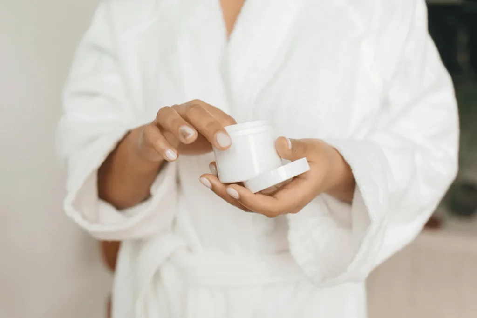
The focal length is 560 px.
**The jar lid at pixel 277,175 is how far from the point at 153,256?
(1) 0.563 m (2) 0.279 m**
(2) 0.279 m

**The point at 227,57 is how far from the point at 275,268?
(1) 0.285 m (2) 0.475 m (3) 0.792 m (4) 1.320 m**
(1) 0.285 m

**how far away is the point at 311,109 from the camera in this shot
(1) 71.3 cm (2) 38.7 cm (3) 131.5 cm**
(1) 71.3 cm

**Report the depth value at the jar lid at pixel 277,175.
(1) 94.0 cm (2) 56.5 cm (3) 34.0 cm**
(2) 56.5 cm

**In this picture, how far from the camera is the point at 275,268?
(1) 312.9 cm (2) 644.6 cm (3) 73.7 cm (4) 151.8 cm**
(3) 73.7 cm

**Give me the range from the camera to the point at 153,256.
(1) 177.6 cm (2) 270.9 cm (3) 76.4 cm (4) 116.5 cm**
(3) 76.4 cm

